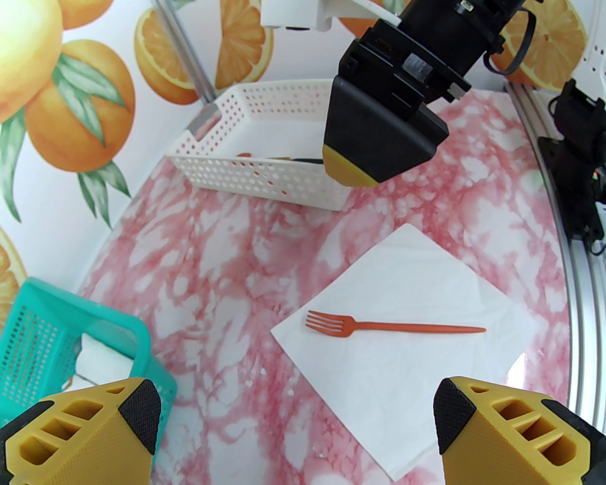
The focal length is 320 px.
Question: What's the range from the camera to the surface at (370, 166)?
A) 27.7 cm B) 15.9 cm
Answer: B

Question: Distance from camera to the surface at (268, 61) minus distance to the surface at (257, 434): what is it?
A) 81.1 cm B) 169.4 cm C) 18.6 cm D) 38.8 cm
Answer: D

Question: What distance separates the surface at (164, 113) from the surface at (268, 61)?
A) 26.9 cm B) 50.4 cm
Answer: A

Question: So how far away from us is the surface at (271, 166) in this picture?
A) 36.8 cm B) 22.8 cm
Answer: A

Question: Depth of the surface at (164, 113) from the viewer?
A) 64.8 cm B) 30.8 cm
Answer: A

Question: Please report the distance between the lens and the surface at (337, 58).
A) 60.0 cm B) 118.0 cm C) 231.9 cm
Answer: A

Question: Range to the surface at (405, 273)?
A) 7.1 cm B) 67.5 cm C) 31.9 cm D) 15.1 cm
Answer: C

